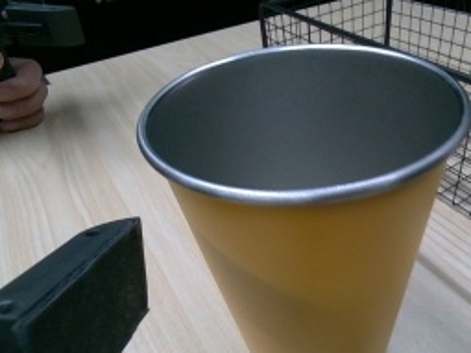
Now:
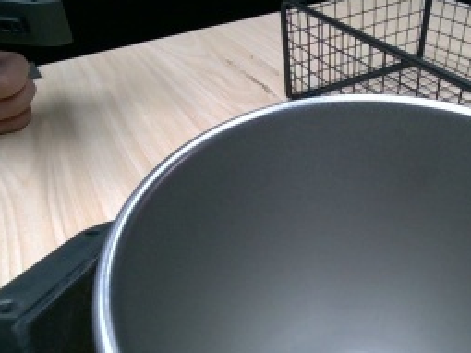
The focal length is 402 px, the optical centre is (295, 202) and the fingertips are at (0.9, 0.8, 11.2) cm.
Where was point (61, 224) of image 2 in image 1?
[79, 194]
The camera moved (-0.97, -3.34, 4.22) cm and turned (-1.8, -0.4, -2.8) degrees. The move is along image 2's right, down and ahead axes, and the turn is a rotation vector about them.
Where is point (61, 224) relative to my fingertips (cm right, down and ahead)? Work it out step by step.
Match in image 1: (79, 194)
Lens distortion: small
With the camera's turn undone = (79, 194) rotated by (1.8, 0.4, 2.8) degrees = (83, 171)
Parallax in y = 171 − 224 = -53 px
Pixels from centre = 171 − 202 = -31 px
Depth = (focal length × move down − pixels from centre × move ahead) ÷ parallax = (402 × (-3.34) − (-31) × 4.22) ÷ (-53) = (-1342.68 − (-130.82)) ÷ (-53) = -1211.86 ÷ (-53) = 22.9 cm
Right of the camera = (x − centre x) × depth ÷ focal length = (61 − 295) × 22.9 ÷ 402 = -13.3 cm
Down from the camera = (y − centre y) × depth ÷ focal length = (224 − 202) × 22.9 ÷ 402 = 1.3 cm
From the fingertips = (right, down, depth) − fingertips = (-13.3, 1.3, 22.9) − (0.9, 0.8, 11.2) = (-14.2, 0.5, 11.7) cm
Would closing now pinch that exact spot? no
